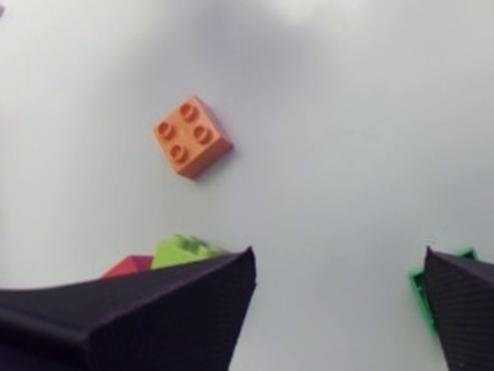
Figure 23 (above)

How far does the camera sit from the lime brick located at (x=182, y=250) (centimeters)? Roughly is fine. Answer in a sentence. Seen from the camera, the lime brick located at (x=182, y=250) lies at a depth of 19 cm.
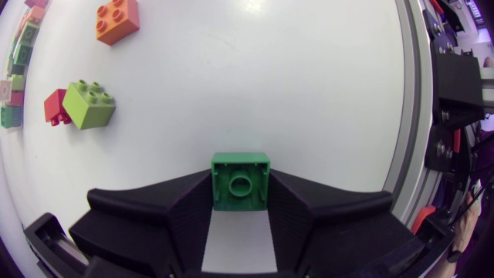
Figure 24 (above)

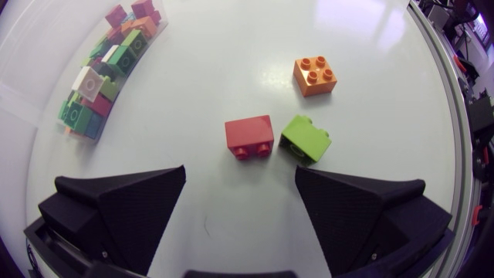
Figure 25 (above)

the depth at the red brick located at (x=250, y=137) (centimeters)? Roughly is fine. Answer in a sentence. The red brick located at (x=250, y=137) sits 12 cm from the camera.
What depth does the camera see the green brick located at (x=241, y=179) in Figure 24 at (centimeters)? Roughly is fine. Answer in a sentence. The distance between the lens and the green brick located at (x=241, y=179) in Figure 24 is 10 cm.
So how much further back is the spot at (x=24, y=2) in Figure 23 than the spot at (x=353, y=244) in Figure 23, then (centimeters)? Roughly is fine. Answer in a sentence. Taking the spot at (x=353, y=244) in Figure 23 as the reference, the spot at (x=24, y=2) in Figure 23 is farther away by 14 cm.
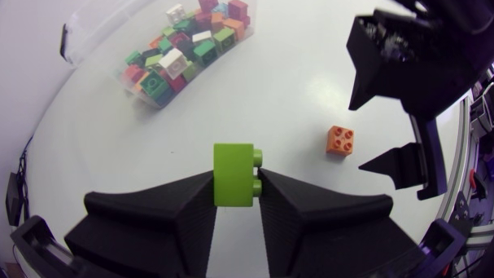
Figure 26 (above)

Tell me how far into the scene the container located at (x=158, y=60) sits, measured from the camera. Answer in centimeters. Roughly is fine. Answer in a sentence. The distance from the camera to the container located at (x=158, y=60) is 19 cm.
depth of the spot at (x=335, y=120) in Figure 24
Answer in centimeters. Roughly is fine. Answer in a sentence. From the lens, the spot at (x=335, y=120) in Figure 24 is about 11 cm away.
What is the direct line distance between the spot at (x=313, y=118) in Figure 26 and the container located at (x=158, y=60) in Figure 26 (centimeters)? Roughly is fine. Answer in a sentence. The distance of the spot at (x=313, y=118) in Figure 26 from the container located at (x=158, y=60) in Figure 26 is about 22 cm.
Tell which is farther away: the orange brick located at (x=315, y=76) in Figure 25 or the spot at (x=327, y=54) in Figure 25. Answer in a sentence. Between the orange brick located at (x=315, y=76) in Figure 25 and the spot at (x=327, y=54) in Figure 25, the more distant from the lens is the spot at (x=327, y=54) in Figure 25.
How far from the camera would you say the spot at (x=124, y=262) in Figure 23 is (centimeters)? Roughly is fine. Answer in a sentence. The estimated depth of the spot at (x=124, y=262) in Figure 23 from the camera is 21 cm.
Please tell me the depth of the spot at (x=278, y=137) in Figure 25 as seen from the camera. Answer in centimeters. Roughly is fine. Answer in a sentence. The image puts the spot at (x=278, y=137) in Figure 25 at a depth of 15 cm.
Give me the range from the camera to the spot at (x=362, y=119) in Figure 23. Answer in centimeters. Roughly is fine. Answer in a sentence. Along the camera's viewing axis, the spot at (x=362, y=119) in Figure 23 is 20 cm out.
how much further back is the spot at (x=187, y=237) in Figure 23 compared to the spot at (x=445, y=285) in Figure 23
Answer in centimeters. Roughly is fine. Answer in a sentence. The depth of the spot at (x=187, y=237) in Figure 23 minus the depth of the spot at (x=445, y=285) in Figure 23 comes out to 13 cm.
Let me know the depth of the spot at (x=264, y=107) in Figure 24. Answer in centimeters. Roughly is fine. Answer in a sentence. The spot at (x=264, y=107) in Figure 24 is at a depth of 11 cm.
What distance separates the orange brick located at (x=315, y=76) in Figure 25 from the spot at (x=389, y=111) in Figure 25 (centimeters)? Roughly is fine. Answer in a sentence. The straight-line distance between the orange brick located at (x=315, y=76) in Figure 25 and the spot at (x=389, y=111) in Figure 25 is 10 cm.
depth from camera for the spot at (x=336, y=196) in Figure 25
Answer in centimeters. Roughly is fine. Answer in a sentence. The distance from the camera to the spot at (x=336, y=196) in Figure 25 is 6 cm.
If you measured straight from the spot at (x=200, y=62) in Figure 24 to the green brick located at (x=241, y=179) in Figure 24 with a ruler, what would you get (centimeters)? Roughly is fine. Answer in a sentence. The direct distance between the spot at (x=200, y=62) in Figure 24 and the green brick located at (x=241, y=179) in Figure 24 works out to 8 cm.
